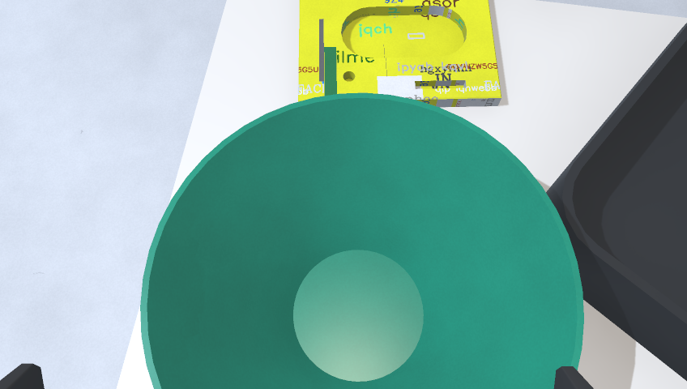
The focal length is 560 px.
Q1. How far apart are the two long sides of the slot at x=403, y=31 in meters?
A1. 0.031

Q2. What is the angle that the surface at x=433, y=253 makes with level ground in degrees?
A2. 53

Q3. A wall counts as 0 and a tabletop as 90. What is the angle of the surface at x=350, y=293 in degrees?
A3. 90

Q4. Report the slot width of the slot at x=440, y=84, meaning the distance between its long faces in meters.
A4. 0.004

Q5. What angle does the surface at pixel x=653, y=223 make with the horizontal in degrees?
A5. 0

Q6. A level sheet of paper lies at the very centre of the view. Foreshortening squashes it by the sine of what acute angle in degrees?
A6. 69

